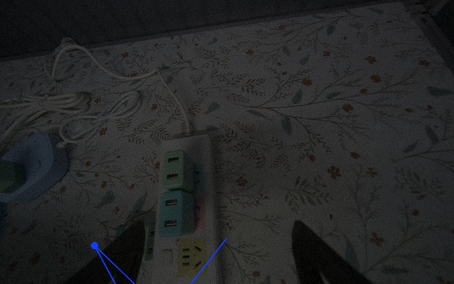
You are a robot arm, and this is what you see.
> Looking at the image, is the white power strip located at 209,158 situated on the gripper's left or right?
left
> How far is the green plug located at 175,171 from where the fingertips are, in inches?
3.7
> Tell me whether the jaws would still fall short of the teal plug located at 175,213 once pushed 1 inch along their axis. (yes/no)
Yes.
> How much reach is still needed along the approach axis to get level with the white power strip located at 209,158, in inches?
5.0
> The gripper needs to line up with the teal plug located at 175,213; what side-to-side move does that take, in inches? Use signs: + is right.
-1.6
